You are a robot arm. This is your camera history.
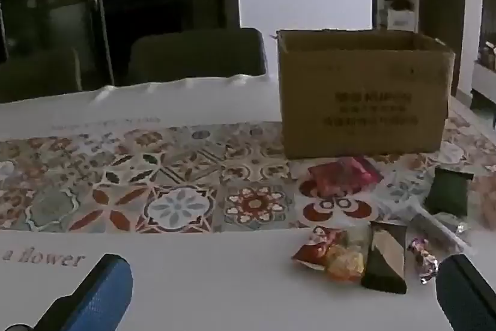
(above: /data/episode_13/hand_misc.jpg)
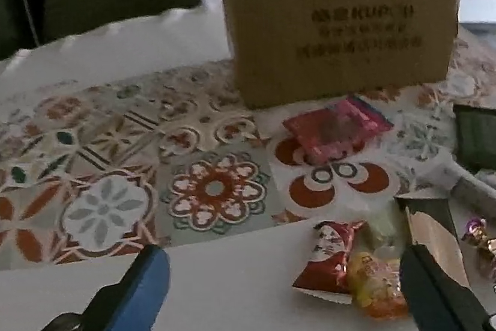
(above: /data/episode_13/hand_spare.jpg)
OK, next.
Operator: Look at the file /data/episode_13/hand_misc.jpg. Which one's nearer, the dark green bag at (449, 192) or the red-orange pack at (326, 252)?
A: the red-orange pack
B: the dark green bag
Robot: A
